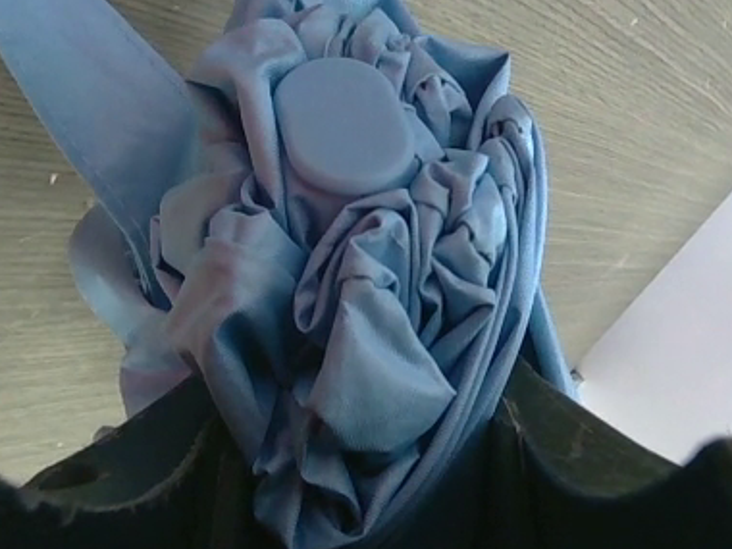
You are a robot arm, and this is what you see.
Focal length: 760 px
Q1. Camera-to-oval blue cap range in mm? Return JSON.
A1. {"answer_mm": 97}

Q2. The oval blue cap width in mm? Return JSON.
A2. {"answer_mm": 16}

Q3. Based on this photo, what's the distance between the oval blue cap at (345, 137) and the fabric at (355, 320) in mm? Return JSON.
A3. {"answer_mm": 27}

